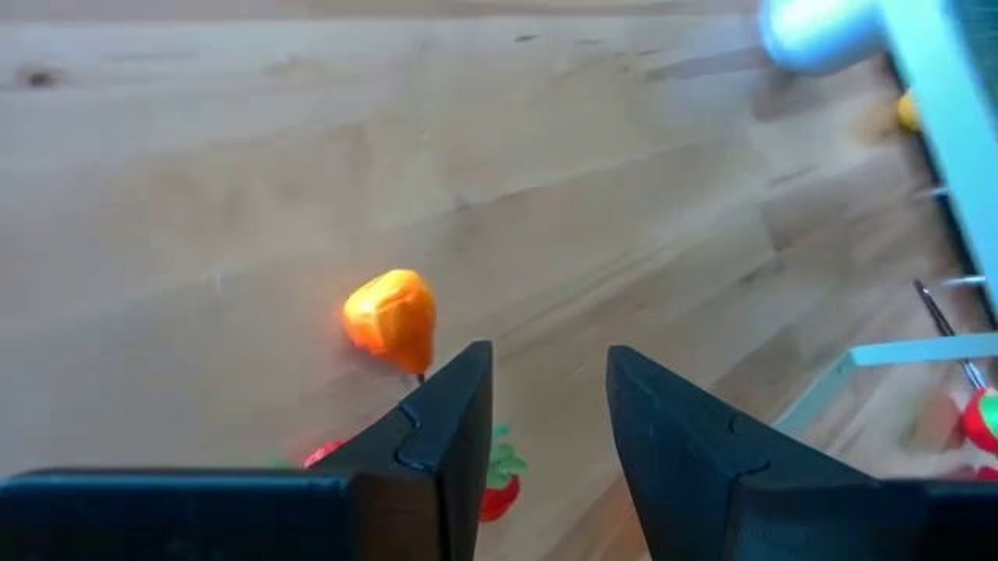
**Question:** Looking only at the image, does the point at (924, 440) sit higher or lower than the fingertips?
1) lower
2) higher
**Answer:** 1)

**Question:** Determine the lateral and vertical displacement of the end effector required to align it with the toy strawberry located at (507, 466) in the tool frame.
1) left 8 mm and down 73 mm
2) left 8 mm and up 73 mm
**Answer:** 1)

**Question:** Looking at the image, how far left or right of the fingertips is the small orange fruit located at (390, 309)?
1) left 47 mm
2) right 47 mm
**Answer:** 1)

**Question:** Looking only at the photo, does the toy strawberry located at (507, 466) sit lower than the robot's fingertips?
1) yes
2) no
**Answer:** 1)

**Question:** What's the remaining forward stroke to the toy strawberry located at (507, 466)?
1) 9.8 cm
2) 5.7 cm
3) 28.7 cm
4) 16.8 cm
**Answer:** 2)

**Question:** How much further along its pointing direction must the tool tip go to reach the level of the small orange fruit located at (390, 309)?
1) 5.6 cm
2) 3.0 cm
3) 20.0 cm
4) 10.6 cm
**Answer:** 1)

